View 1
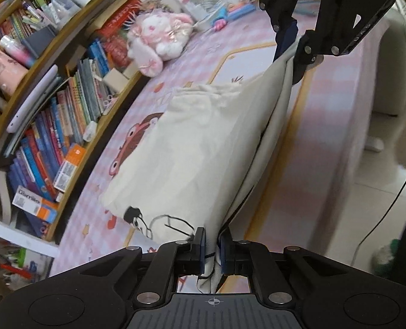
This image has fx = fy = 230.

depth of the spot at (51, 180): 23.8in
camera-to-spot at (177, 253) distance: 3.8in
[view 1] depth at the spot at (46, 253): 21.4in
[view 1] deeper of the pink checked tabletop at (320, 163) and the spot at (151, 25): The spot at (151, 25)
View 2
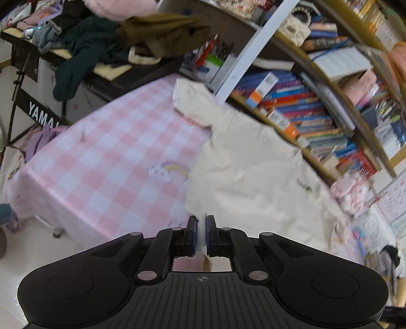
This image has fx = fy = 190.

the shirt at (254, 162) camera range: 18.5in
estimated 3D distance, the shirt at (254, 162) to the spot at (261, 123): 11.6in
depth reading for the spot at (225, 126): 20.2in
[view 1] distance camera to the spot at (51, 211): 21.9in
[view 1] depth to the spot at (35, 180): 22.4in
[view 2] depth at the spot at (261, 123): 27.3in
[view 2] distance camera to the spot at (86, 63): 13.1in
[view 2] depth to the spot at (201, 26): 17.4in
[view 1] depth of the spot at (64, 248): 20.8in
